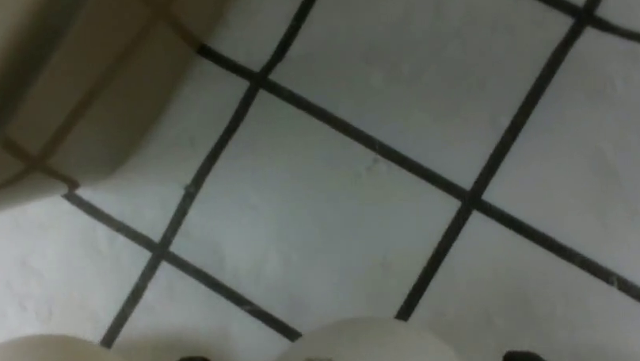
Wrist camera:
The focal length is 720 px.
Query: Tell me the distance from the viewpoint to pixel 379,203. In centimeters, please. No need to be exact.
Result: about 14cm
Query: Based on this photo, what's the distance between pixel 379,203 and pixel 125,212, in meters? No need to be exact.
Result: about 0.05m
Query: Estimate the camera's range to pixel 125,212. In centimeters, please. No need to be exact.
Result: about 15cm
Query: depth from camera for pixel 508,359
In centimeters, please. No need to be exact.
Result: about 11cm
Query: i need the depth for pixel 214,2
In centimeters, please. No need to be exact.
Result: about 14cm
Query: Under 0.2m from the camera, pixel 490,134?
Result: yes
